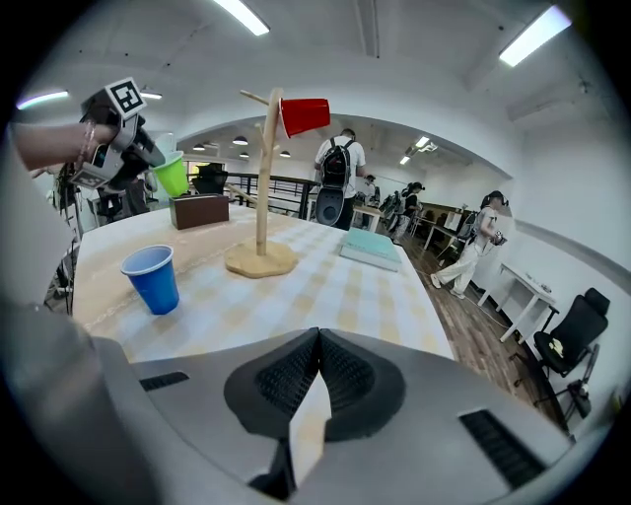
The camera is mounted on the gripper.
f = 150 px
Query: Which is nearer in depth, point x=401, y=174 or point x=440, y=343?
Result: Point x=440, y=343 is nearer.
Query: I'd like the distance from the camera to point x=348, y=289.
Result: About 0.281 meters.
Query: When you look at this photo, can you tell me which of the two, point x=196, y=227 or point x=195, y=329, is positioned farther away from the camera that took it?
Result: Point x=196, y=227 is the more distant one.
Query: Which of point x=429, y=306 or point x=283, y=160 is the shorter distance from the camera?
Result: Point x=429, y=306 is closest.
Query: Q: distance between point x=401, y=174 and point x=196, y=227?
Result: It's about 5.614 meters.
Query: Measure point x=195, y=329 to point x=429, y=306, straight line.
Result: The distance is about 0.407 meters.
